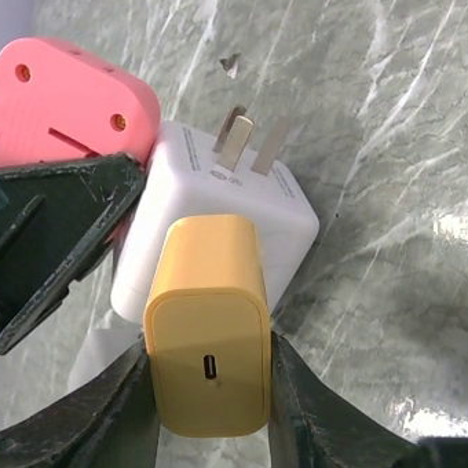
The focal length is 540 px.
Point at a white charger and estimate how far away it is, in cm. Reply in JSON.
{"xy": [200, 174], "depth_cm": 16.6}
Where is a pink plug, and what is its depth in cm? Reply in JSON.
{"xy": [59, 105], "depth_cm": 17.9}
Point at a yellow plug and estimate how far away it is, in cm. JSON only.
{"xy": [205, 314], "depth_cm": 11.7}
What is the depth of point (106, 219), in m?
0.18
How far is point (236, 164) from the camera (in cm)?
18.2
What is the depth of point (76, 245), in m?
0.19
